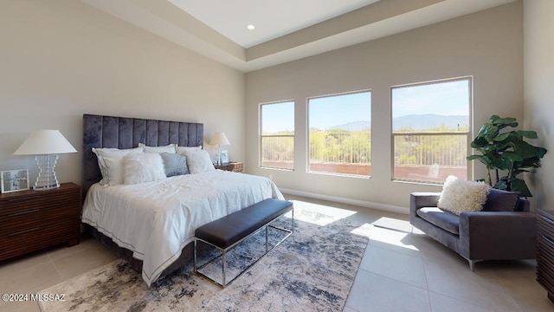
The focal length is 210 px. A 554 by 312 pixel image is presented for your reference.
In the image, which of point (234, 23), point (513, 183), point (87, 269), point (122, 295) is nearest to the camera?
point (122, 295)

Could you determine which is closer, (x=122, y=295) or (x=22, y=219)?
(x=122, y=295)

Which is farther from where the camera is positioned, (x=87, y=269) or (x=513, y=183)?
(x=513, y=183)

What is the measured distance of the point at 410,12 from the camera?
3023mm

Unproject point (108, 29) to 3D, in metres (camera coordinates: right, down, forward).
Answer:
(-2.50, -1.88, 3.12)

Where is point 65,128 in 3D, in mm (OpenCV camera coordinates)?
(-2837, -365, 2816)

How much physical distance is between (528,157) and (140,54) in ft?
18.1

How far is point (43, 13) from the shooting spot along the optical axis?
259cm

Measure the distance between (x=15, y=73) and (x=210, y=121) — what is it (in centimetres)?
281

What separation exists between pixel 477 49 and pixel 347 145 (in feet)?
7.77

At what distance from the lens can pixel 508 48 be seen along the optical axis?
2.90 m

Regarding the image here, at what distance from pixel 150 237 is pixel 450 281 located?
2729 millimetres

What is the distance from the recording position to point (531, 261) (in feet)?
7.34

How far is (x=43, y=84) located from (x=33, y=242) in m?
1.88

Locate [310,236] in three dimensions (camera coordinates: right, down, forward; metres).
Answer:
(0.45, 1.08, 2.83)

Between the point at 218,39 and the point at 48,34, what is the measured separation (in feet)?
7.82

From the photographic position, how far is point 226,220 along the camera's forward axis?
216 cm

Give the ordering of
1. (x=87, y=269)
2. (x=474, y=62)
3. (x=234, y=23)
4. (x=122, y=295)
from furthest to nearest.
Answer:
(x=234, y=23) > (x=474, y=62) > (x=87, y=269) > (x=122, y=295)

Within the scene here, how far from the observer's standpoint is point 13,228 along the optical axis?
2.13 metres

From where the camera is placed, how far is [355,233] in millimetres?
2920

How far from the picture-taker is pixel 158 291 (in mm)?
1798

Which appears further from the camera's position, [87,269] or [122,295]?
[87,269]

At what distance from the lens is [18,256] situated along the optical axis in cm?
230
